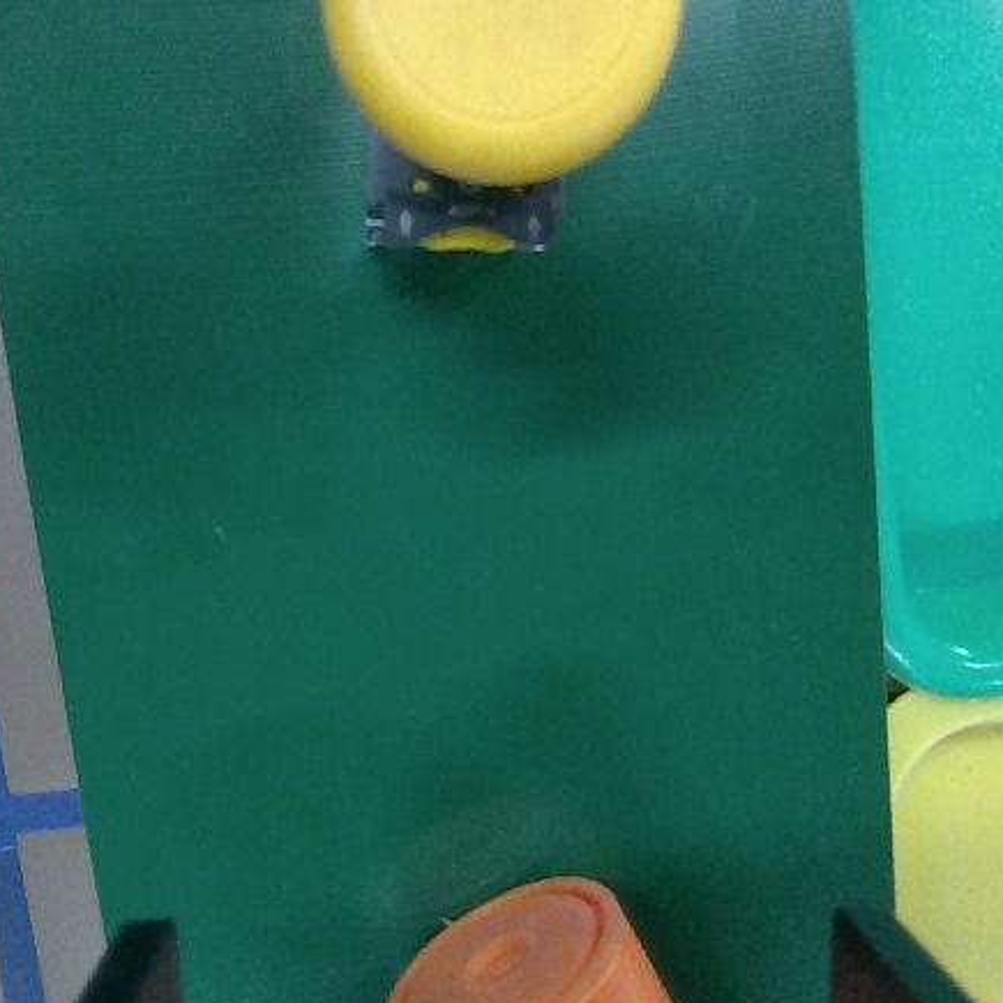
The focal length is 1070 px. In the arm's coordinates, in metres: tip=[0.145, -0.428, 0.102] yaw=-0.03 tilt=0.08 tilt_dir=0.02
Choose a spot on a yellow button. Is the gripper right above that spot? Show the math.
Yellow button: at (494, 91)
Where the gripper would land: (468, 848)
Gap right in the image ≈ -0.002 m
Gap up in the image ≈ 0.115 m
Image right, in the arm's axes = (cos(yaw), sin(yaw)) = (cos(-0.03), sin(-0.03)) = (1.000, -0.030)
Image up, in the arm's axes = (-sin(yaw), cos(yaw)) = (0.030, 1.000)
Move = gap right * image right + gap up * image up = -0.002 * (1.000, -0.030) + 0.115 * (0.030, 1.000) = (0.001, 0.115) m
Goal = tip + move = (0.145, -0.428) + (0.001, 0.115) = (0.146, -0.313) m
Length of the move = sqrt(0.001^2 + 0.115^2) = 0.115 m
Lined up (within 0.02 m)? 0.115 >= 0.02, so no
